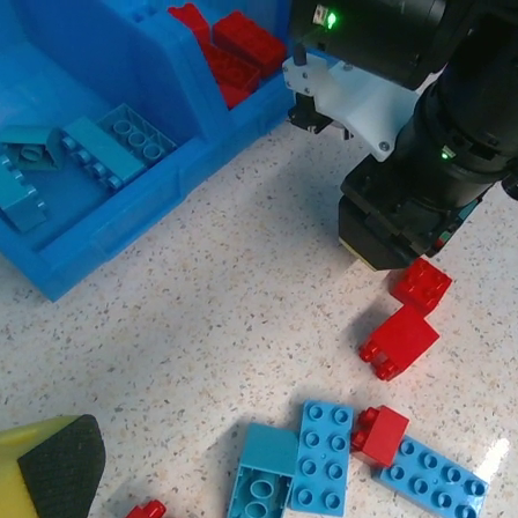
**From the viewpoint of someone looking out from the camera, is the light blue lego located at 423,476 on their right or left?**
Right.

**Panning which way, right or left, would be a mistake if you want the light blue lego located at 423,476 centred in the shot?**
Left.

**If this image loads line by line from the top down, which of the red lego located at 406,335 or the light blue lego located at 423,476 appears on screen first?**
The red lego.

